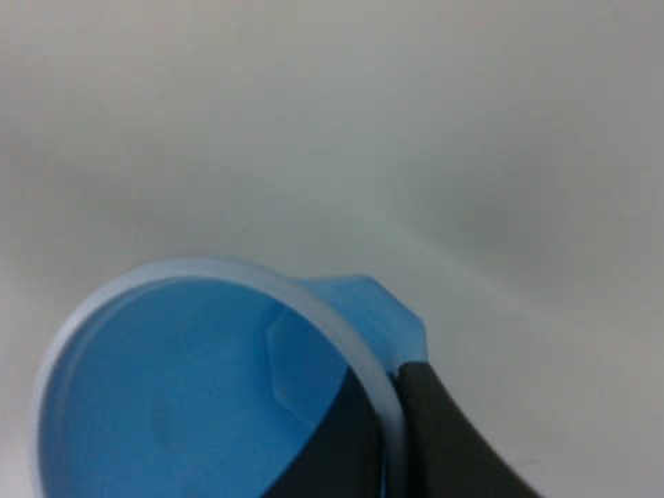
Need the farther of the surface at x=105, y=332 and the surface at x=50, y=267 from the camera.
Options: the surface at x=50, y=267 | the surface at x=105, y=332
Answer: the surface at x=50, y=267
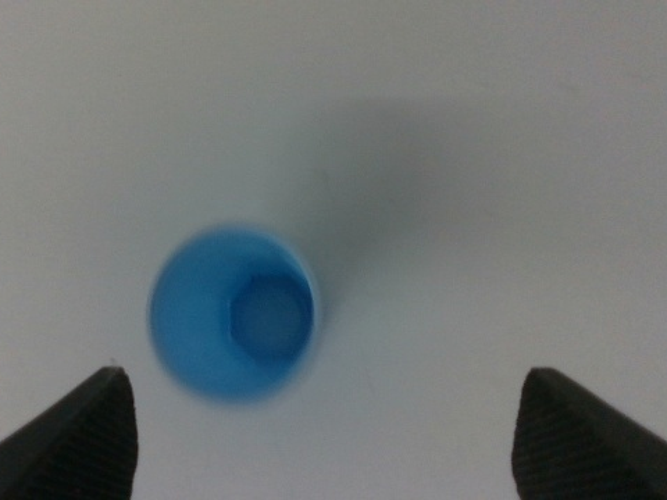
Need the farther of the surface at x=278, y=67 and the surface at x=557, y=477 from the camera.
Options: the surface at x=278, y=67 | the surface at x=557, y=477
Answer: the surface at x=278, y=67
